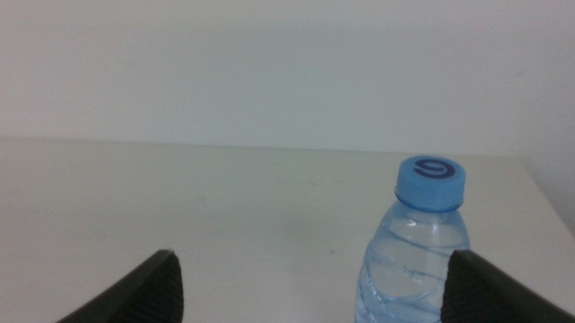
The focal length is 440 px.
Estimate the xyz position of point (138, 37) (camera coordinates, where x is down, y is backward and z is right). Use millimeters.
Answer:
(-160, -578, -193)

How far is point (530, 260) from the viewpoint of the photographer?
396 mm

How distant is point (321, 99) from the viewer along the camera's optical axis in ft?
1.916

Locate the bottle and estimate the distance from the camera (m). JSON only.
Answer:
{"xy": [412, 264], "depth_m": 0.205}

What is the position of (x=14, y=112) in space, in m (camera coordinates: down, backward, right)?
(-0.072, -0.649, -0.396)

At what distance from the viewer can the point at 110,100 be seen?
0.622 metres

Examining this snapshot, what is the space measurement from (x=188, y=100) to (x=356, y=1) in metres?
0.255

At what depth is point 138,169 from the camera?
0.559 m

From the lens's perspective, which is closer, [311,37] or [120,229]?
[120,229]

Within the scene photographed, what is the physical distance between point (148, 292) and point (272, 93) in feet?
1.667

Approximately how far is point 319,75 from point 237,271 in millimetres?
287

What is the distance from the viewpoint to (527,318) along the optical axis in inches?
3.22

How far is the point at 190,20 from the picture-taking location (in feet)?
1.836

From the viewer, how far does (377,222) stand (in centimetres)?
45.3

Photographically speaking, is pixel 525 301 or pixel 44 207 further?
pixel 44 207

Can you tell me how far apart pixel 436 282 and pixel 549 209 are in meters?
0.339

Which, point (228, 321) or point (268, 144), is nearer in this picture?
point (228, 321)

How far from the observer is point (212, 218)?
46.1 cm
